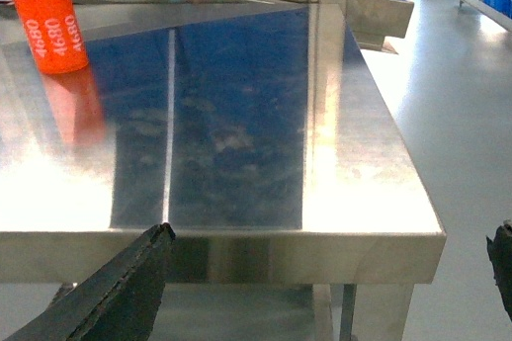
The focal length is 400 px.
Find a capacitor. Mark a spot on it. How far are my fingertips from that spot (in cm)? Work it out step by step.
Where the fingertips would meet: at (327, 235), depth: about 10.1 cm
Capacitor: at (50, 25), depth: about 36.7 cm
Forward = object depth - fingertip depth = 36.7 - 10.1 = 26.6 cm
Right of the fingertips: about -23.5 cm
Down from the fingertips: about -13.6 cm
Total distance = sqrt(forward^2 + right^2 + down^2) = sqrt(26.6^2 + (-23.5)^2 + (-13.6)^2) = 38.0 cm
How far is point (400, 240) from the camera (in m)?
0.204
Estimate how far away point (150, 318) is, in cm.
9.1
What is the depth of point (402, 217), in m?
0.211
